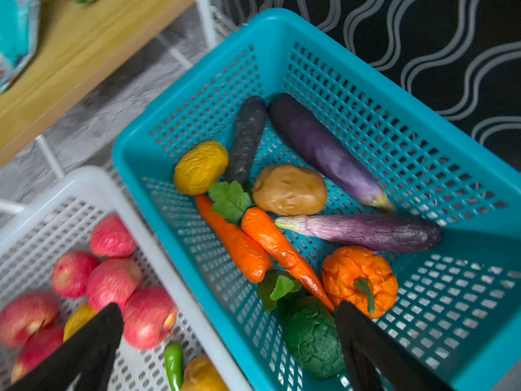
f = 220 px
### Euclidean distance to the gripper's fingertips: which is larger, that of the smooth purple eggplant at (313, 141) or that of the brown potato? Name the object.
The smooth purple eggplant

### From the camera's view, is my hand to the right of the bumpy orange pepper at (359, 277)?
No

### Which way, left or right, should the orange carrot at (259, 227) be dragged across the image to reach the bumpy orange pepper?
Right

